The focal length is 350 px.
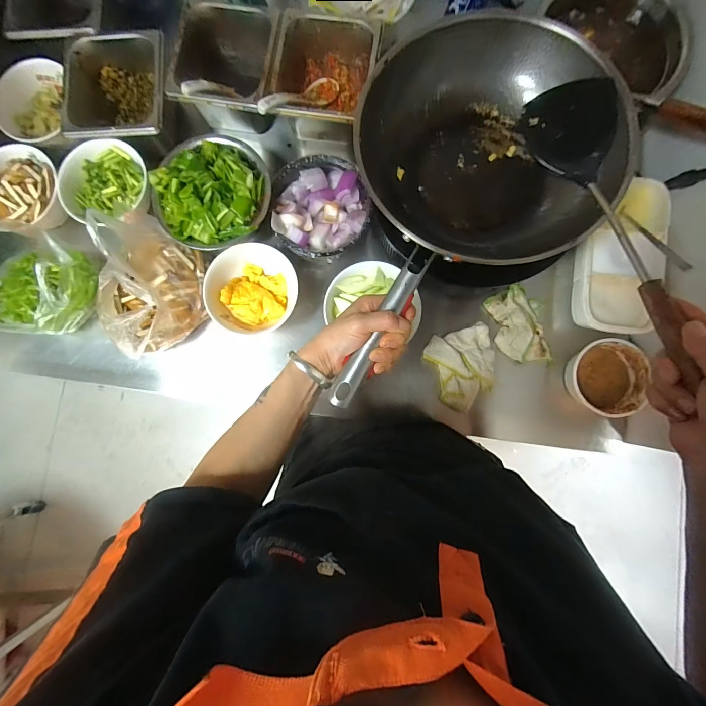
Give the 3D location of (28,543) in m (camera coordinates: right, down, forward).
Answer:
(-1.255, 0.734, 1.322)

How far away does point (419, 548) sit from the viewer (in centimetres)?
22.2

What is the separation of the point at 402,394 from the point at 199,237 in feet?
1.33

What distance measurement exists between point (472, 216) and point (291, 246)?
0.28 metres

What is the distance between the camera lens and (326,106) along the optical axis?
58.7 centimetres

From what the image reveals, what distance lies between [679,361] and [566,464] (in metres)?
1.24

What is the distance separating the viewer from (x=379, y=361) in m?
0.38

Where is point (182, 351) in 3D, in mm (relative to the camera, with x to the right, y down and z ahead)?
(-653, -5, 1328)

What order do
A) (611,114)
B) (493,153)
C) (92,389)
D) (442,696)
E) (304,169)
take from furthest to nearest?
(92,389) → (304,169) → (493,153) → (611,114) → (442,696)

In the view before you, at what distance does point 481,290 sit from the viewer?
0.60 m

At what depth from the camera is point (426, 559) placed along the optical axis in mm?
216

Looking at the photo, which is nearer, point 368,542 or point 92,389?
point 368,542

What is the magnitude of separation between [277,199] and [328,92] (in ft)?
0.66

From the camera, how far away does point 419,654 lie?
144 millimetres

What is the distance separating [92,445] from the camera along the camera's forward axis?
1.39 metres

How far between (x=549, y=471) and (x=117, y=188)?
156.6 cm

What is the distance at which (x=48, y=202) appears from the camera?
1.797 ft

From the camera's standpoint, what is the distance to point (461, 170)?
20.49 inches

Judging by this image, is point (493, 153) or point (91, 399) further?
point (91, 399)

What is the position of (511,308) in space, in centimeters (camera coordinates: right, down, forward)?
(25.6, -7.2, 58.0)

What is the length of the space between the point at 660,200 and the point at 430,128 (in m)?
0.36

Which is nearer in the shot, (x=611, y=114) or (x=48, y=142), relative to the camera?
(x=611, y=114)

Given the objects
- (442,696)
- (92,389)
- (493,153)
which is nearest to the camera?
(442,696)
